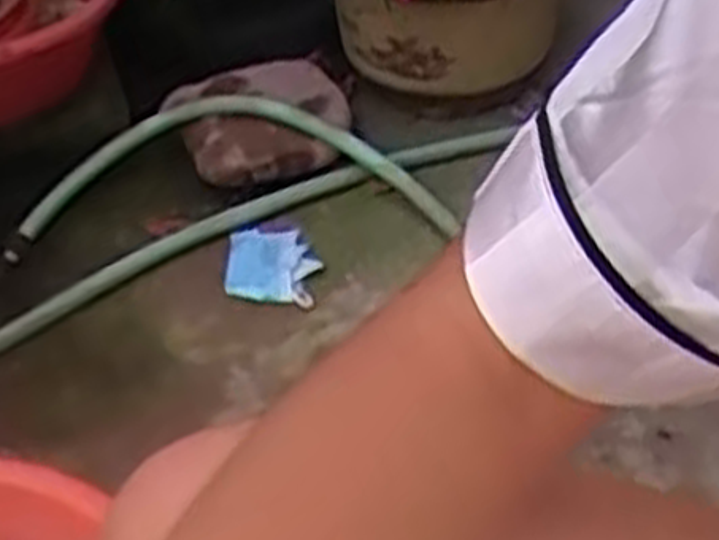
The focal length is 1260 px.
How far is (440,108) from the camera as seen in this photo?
1.337m

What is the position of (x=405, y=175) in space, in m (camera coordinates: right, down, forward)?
(0.044, -0.091, 1.224)

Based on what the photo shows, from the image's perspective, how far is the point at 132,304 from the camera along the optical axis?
44.30 inches

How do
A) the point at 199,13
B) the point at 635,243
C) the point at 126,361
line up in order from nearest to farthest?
the point at 635,243 < the point at 126,361 < the point at 199,13

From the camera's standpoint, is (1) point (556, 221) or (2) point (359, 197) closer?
(1) point (556, 221)

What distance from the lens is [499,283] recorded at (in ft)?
1.012

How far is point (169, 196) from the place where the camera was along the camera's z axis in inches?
48.91

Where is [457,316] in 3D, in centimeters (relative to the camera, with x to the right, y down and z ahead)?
(2.4, 1.2, 31.6)

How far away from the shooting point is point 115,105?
127.2 centimetres

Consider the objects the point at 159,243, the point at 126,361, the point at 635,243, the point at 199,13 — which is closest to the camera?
the point at 635,243

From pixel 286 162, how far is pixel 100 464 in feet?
1.227

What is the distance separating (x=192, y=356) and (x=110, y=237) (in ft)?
0.635

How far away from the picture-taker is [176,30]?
1319 millimetres

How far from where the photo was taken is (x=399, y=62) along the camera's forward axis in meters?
1.278

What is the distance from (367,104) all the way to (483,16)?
0.150 m

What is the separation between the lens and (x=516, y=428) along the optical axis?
12.39 inches

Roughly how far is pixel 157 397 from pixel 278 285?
0.522ft

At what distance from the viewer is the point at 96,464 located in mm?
1022

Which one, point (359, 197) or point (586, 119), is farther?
point (359, 197)

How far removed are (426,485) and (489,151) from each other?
1.016 metres

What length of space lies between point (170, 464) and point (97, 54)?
941 mm

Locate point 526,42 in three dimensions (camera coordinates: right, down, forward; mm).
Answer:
(174, -238, 1339)
